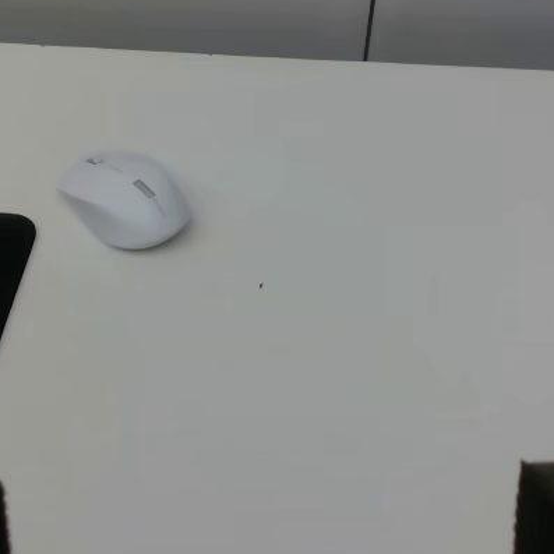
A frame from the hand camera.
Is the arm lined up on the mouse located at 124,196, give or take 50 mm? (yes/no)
no
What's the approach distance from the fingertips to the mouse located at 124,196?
I'd say 39.6 cm.
